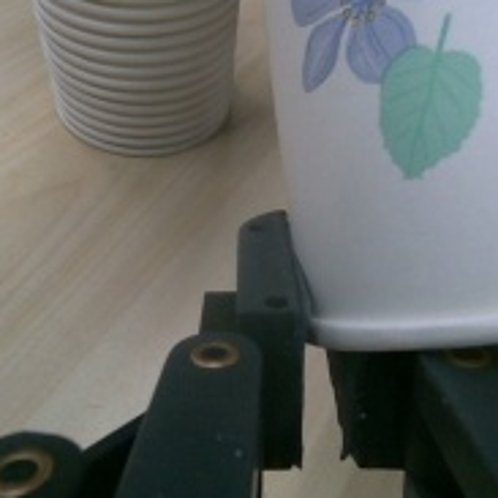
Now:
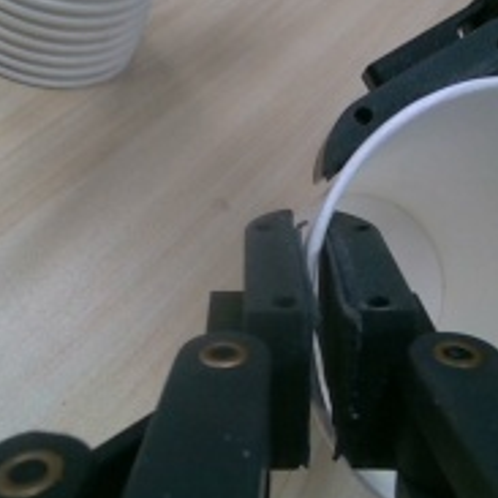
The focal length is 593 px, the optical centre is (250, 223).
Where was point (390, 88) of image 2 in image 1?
moved
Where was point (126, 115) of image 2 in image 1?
[231, 164]
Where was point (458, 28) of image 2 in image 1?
moved
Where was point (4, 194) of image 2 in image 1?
[137, 258]
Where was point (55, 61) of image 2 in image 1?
[161, 132]
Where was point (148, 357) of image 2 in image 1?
hidden
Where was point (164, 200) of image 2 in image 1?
hidden
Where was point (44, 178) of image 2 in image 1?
[168, 237]
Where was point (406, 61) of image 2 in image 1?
moved
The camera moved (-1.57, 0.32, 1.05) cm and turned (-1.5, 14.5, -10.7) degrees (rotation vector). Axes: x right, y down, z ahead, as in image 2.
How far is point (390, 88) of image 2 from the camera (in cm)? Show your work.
In image 1: it moved, so can't triangulate
Estimated depth: about 9.4 cm
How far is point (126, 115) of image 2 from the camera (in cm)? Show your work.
In image 1: (231, 164)
Lens distortion: small
Corrected for the turn = (231, 164) rotated by (1.5, -14.5, 10.7) degrees = (90, 129)
Parallax in x = 90 - 126 = -36 px
Pixels from centre = 90 - 250 = -160 px
Depth = (focal length * move right - pixels from centre * move ahead) / parallax = (593 * (-1.57) - (-160) * 1.05) / (-36) = (-931.01 - (-168)) / (-36) = -763.01 / (-36) = 21.2 cm
